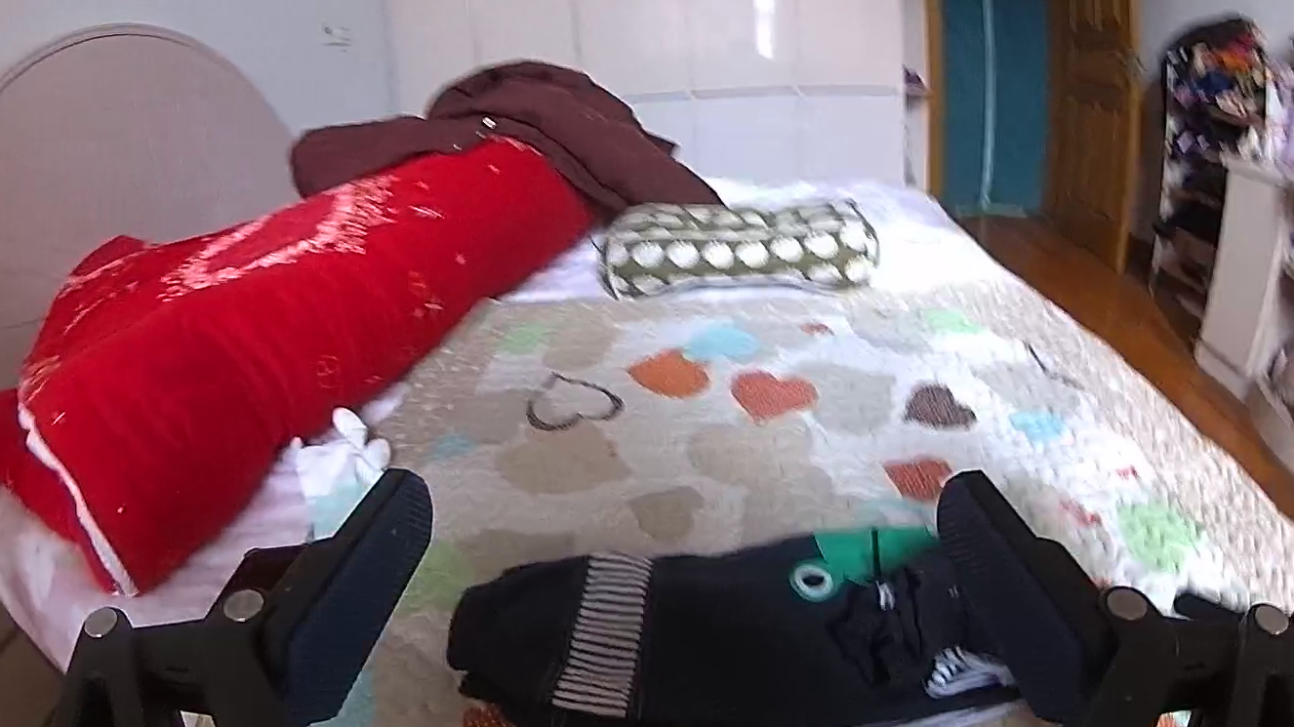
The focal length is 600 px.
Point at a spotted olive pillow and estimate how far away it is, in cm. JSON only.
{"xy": [654, 246], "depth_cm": 86.3}
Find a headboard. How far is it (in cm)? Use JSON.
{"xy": [199, 132], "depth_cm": 116.3}
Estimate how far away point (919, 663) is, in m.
0.265
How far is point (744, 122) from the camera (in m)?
2.209
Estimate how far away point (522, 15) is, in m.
2.113
